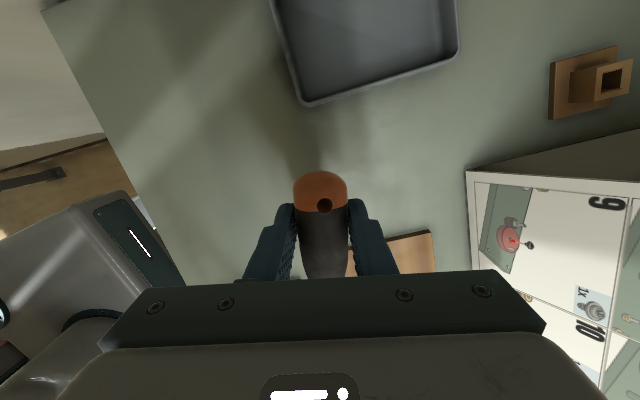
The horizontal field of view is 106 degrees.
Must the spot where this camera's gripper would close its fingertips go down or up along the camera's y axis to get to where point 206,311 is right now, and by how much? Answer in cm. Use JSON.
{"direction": "down", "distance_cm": 2.2}

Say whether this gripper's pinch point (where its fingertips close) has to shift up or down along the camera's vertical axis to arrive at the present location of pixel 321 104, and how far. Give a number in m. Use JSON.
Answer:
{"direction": "up", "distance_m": 0.091}

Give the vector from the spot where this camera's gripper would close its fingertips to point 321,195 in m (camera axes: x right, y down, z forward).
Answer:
(0.000, -0.012, -0.034)

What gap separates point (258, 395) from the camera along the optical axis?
0.154 ft

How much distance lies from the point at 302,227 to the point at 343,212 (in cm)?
2.5

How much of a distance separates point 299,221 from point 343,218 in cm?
2.6

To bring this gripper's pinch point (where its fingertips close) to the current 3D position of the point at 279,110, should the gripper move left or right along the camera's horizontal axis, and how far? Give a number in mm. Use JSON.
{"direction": "left", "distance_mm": 36}

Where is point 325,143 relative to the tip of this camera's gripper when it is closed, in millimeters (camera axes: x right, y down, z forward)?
(4, -60, 53)

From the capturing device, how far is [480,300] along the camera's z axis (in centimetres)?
6.3

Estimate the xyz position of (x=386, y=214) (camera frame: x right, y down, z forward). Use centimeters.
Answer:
(6.5, 1.4, 23.8)

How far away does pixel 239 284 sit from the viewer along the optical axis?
0.250ft

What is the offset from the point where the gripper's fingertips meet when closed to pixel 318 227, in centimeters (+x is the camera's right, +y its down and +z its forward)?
(-0.2, 0.6, -2.6)

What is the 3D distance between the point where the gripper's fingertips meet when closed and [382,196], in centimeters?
9.1

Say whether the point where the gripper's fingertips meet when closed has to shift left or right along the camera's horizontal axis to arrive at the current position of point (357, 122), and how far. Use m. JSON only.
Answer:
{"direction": "right", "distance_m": 0.031}

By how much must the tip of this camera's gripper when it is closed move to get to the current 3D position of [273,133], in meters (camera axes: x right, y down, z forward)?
(-0.043, -0.068, 0.051)

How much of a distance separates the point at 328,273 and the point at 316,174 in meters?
0.063

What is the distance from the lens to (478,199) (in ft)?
0.708

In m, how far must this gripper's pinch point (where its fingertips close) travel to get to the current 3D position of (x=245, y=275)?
0.075

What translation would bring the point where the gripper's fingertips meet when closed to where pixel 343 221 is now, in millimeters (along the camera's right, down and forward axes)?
(12, 3, -22)

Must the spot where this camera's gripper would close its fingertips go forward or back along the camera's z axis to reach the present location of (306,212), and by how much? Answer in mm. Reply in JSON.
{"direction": "back", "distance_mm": 30}
